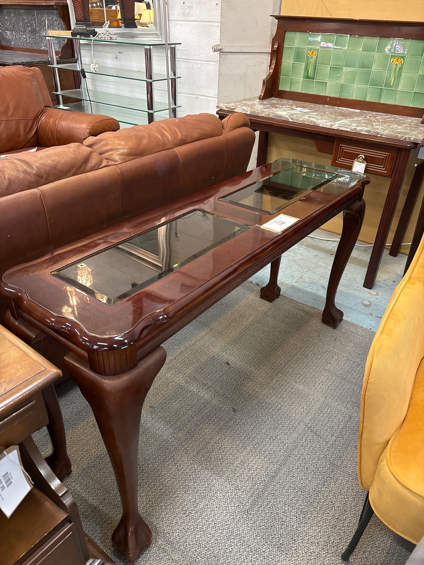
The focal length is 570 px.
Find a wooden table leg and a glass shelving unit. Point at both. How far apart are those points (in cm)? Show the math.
Wooden table leg: pixel (386, 217), depth ≈ 242.1 cm
Glass shelving unit: pixel (118, 101), depth ≈ 328.9 cm
Offset in the image plane ≈ 150.0 cm
Depth offset = 328.9 - 242.1 = 86.8 cm
Straight-line distance = √(offset in the image plane² + depth offset²) = √(150.0² + 86.8²) = 173.3 cm
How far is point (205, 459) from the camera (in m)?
1.746
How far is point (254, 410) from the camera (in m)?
1.906
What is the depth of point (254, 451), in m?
1.774
